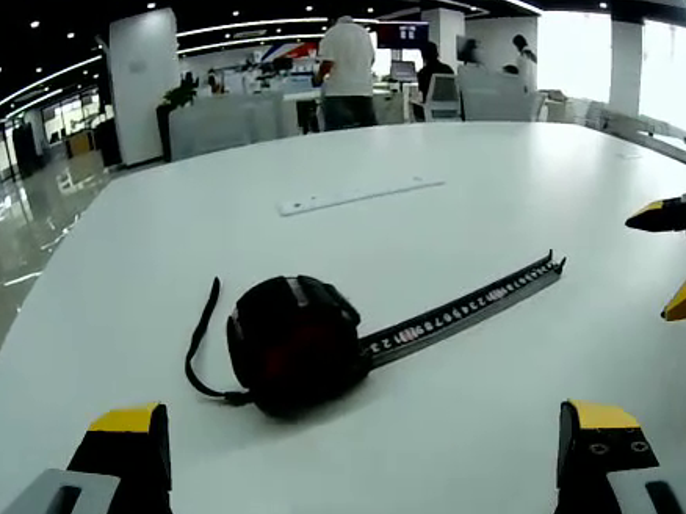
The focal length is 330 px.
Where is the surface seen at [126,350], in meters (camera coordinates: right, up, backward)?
(-0.212, -0.090, -0.262)

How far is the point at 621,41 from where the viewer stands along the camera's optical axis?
3.042 m

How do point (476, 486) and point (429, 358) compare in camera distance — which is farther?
point (429, 358)

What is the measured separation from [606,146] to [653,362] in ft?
3.969

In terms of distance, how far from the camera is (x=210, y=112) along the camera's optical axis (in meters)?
1.081

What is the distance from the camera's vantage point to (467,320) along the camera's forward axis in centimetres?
26.6

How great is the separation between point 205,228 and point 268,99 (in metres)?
0.855

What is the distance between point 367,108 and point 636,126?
4.241 metres

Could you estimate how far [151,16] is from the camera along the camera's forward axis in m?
3.740

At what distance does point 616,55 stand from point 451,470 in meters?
6.296

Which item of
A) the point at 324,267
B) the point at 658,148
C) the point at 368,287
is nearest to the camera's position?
the point at 368,287

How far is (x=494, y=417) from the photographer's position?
0.624ft

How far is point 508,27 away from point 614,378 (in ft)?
24.500

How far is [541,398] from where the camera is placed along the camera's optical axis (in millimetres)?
194

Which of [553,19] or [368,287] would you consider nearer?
[368,287]

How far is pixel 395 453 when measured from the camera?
0.590ft

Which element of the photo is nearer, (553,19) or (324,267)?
(324,267)

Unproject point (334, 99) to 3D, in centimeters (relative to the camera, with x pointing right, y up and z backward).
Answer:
(-11.3, 151.6, -296.0)

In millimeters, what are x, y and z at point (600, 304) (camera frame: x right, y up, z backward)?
(262, -53, -263)

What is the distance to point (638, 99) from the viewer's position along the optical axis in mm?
3135

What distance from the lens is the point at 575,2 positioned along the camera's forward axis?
3458 millimetres

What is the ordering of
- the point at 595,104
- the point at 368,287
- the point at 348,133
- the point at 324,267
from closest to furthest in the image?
the point at 368,287
the point at 324,267
the point at 348,133
the point at 595,104

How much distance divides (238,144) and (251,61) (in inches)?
214.01
